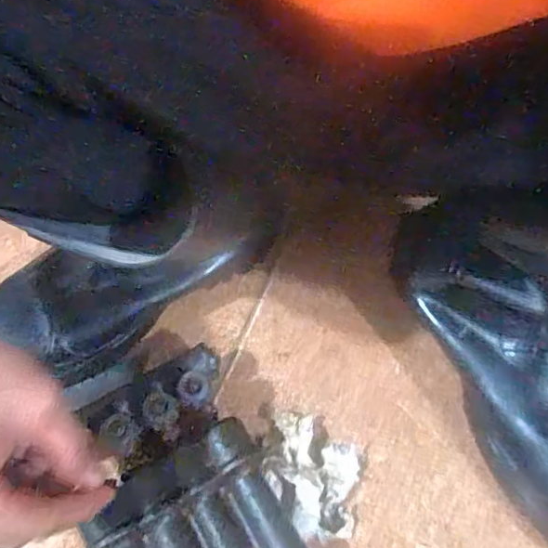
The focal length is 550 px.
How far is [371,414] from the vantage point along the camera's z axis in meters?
0.450

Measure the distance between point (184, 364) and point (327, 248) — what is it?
0.613 feet

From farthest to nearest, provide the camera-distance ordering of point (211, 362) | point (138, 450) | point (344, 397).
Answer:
1. point (344, 397)
2. point (211, 362)
3. point (138, 450)

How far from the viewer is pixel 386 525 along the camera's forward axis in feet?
1.345

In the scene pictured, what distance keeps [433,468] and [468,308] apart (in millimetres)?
121

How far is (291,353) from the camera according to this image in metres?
0.472

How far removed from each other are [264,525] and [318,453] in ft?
0.269

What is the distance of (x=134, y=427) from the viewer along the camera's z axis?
369 mm

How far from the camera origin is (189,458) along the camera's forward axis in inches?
14.67

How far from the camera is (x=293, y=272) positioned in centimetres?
51.4

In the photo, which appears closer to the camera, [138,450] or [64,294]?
[138,450]

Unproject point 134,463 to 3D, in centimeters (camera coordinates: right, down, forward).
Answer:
(-9.1, 12.2, 36.2)

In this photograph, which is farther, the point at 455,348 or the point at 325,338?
the point at 325,338

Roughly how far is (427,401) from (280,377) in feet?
0.384

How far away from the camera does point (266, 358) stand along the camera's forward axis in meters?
0.469

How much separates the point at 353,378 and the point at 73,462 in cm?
24.8

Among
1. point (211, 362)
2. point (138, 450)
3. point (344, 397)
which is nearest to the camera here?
point (138, 450)

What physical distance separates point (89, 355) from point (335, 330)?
0.675 ft

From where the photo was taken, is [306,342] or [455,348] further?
[306,342]

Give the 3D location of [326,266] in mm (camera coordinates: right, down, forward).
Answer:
(47, -8, 519)

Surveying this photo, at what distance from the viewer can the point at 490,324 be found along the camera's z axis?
41.9 centimetres

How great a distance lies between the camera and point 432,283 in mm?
442

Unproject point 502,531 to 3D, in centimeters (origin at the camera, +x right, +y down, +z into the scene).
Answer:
(15.6, 17.8, 41.5)
